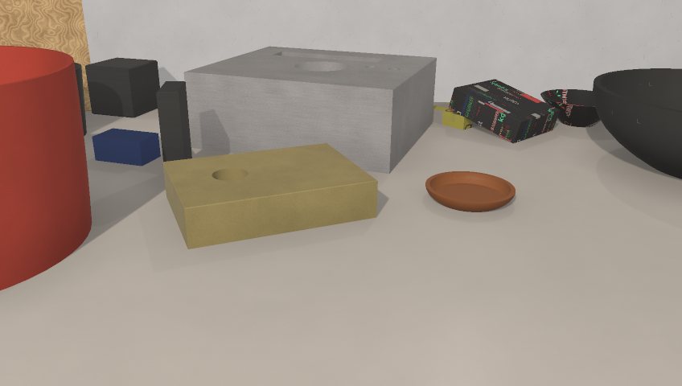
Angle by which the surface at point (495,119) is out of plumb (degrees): 0
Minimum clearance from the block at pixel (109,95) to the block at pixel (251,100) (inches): 4.4
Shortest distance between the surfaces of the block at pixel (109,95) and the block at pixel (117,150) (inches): 4.5
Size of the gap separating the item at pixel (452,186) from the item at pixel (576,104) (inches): 7.7
